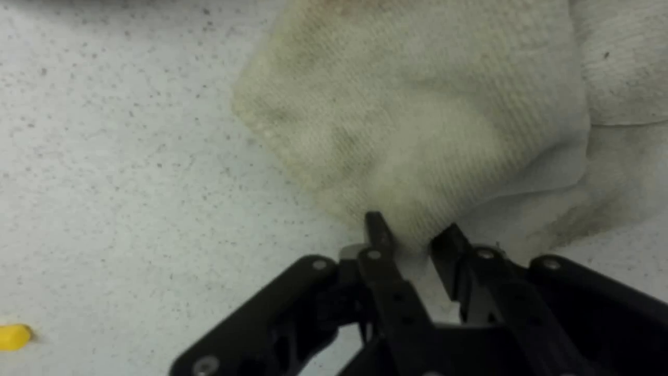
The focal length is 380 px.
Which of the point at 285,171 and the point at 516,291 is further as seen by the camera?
the point at 285,171

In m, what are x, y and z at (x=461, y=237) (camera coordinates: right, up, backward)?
(0.047, -0.018, -0.142)

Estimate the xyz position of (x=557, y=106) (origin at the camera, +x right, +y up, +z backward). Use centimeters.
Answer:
(6.5, 2.4, -11.2)

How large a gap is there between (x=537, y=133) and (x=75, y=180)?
193 millimetres

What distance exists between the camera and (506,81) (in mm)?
111

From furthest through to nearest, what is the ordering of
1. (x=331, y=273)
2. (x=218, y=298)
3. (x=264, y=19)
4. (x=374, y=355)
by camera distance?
(x=218, y=298)
(x=264, y=19)
(x=331, y=273)
(x=374, y=355)

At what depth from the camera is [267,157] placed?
0.168 m

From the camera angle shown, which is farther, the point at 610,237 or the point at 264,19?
the point at 610,237

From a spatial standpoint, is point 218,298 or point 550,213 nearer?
point 550,213

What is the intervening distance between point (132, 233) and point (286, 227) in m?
0.080

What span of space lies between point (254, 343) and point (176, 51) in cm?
11.4

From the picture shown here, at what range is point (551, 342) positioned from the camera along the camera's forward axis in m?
0.079

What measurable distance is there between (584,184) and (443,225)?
6.2 cm

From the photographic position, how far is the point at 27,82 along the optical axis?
155 millimetres

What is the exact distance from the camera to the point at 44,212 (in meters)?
0.189

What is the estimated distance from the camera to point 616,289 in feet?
0.351

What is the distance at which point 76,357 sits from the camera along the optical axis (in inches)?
10.01

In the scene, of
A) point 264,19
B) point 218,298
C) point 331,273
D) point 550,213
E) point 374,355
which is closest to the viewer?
point 374,355

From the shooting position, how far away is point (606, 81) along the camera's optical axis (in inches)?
4.85

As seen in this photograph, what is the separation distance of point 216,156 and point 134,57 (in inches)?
1.93

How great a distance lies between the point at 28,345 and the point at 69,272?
8.6 cm

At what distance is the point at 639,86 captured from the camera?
0.124 m

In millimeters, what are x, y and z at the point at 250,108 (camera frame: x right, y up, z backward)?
(-33, 31, -151)
